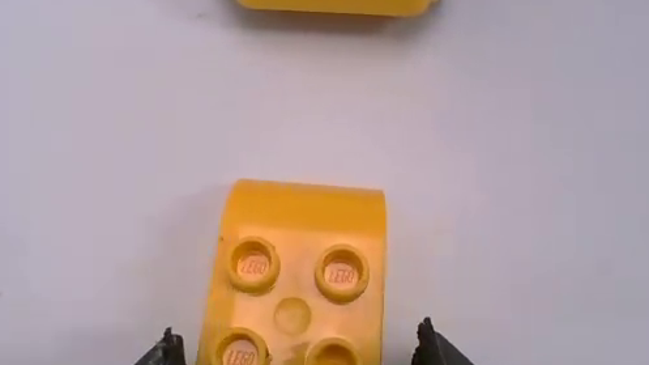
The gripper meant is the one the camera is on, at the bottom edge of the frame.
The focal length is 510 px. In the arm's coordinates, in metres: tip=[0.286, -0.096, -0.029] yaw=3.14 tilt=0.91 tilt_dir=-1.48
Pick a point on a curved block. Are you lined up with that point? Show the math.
Curved block: at (291, 317)
Where the gripper would land if lowered vertically: (294, 362)
Error right in the picture ≈ 0.001 m
Error up in the picture ≈ 0.007 m
Picture right, in the arm's axes = (cos(yaw), sin(yaw)) = (cos(3.14), sin(3.14)) = (-1.000, 0.002)
Picture up, in the arm's axes = (-sin(yaw), cos(yaw)) = (-0.002, -1.000)
Move = error right * picture right + error up * picture up = 0.001 * (-1.000, 0.002) + 0.007 * (-0.002, -1.000) = (-0.001, -0.007) m
Goal = tip + move = (0.286, -0.096) + (-0.001, -0.007) = (0.285, -0.103) m
Distance to move = sqrt((-0.001)^2 + (-0.007)^2) = 0.007 m
Lined up (within 0.02 m)? 0.007 < 0.02, so yes
